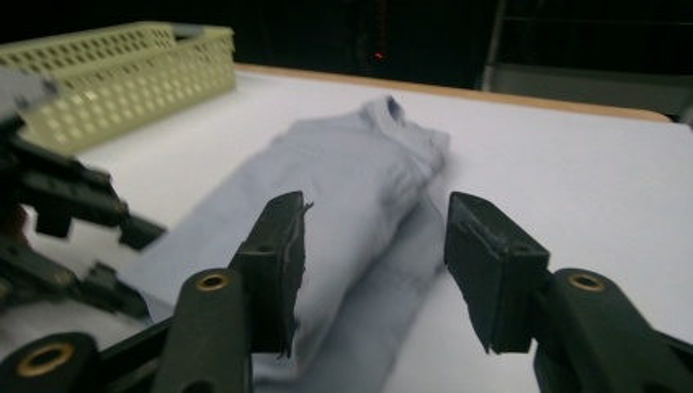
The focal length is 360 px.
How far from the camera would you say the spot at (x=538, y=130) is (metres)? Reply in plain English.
About 0.390 metres from the camera.
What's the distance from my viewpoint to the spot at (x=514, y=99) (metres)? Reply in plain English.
Around 0.518 metres.
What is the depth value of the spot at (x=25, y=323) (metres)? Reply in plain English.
Around 0.204 metres.
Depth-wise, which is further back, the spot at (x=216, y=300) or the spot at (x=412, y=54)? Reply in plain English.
My answer is the spot at (x=412, y=54).
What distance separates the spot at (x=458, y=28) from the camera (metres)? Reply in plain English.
1.701 metres, roughly.
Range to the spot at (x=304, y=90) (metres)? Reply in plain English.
0.534 metres or so.
